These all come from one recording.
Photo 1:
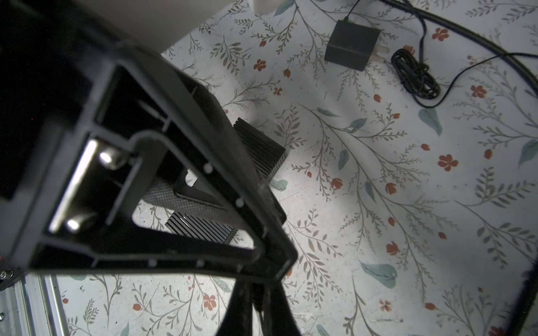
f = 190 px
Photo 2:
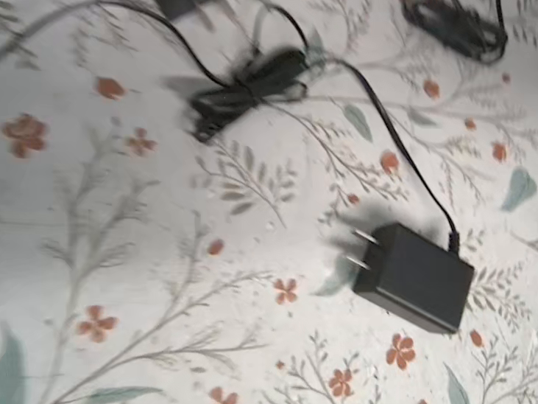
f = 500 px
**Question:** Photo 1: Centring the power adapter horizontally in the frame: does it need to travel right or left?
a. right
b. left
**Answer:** b.

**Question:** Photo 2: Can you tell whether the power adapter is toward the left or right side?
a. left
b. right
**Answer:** b.

